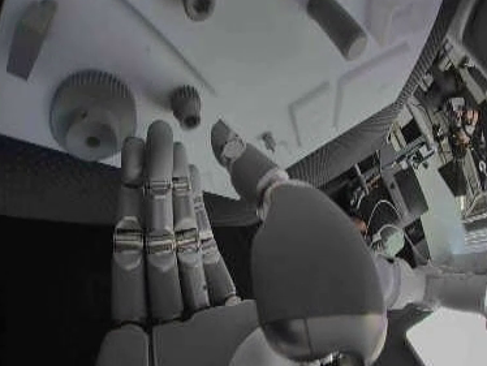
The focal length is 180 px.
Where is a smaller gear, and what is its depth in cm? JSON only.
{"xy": [186, 102], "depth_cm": 11.1}
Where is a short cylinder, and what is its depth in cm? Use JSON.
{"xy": [336, 24], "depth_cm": 6.6}
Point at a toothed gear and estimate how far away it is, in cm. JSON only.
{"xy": [90, 120], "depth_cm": 7.1}
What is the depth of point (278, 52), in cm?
10.9
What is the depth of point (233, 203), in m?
0.421
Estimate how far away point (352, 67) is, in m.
0.145
